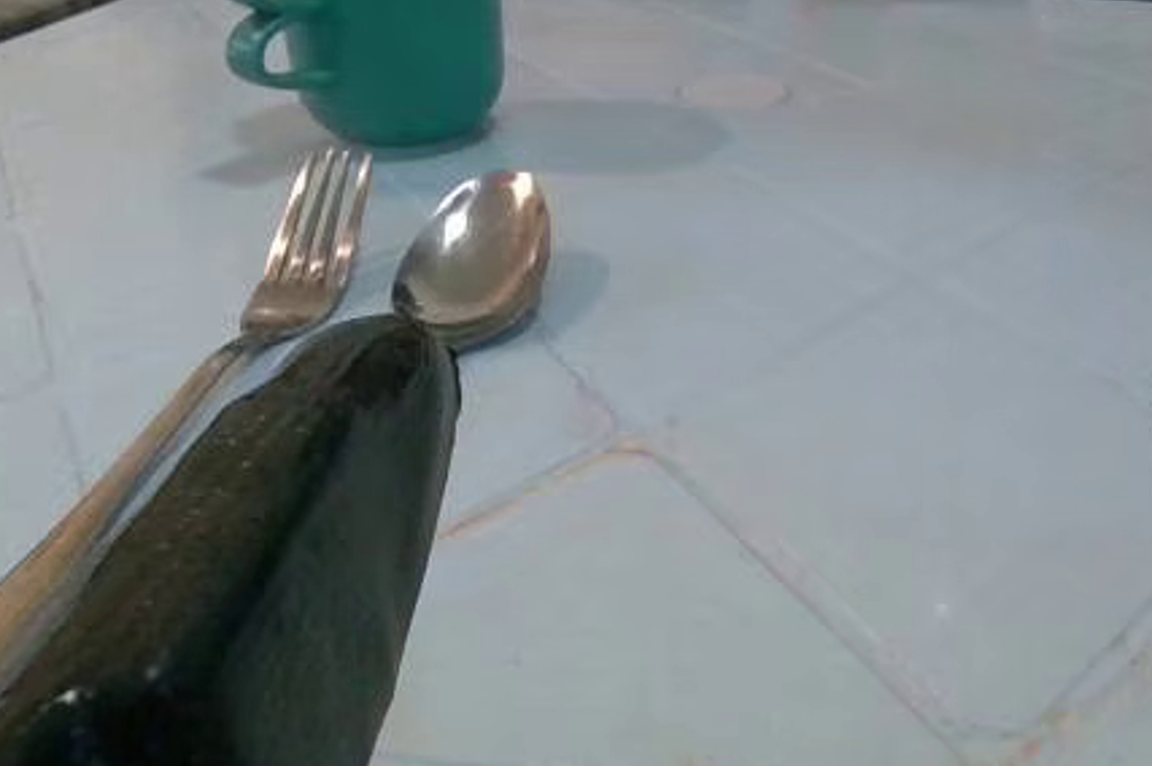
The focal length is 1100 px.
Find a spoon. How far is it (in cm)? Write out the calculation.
Position in the image: (470, 271)
Edge pixels: (430, 221), (538, 293)
Size in pixels = √((538 - 430)² + (293 - 221)²) = 130 px
Real size ≈ 3.6 cm
Depth = focal length × real size / size in pixels = 1100 × 3.6 / 130 = 30.5 cm
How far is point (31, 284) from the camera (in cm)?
31.0
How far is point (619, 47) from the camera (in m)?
0.534
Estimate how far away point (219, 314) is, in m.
0.293
